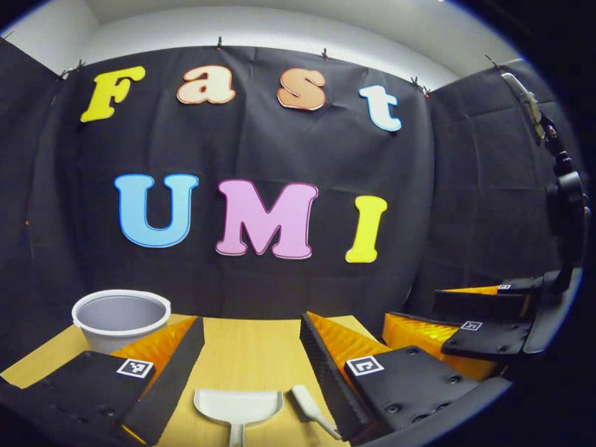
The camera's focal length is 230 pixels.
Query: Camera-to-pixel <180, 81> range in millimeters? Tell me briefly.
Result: In camera coordinates, pixel <180, 81> has a depth of 499 mm.
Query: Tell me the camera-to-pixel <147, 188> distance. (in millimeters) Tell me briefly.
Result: The distance between the lens and pixel <147, 188> is 530 mm.
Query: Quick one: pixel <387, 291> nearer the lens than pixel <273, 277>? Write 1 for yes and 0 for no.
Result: 0
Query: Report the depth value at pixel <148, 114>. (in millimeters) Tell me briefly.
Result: Seen from the camera, pixel <148, 114> lies at a depth of 496 mm.
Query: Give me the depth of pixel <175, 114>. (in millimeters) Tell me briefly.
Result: Relative to the camera, pixel <175, 114> sits at a depth of 516 mm.
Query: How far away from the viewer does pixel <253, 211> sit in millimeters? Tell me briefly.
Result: Looking through the camera, pixel <253, 211> is about 613 mm away.
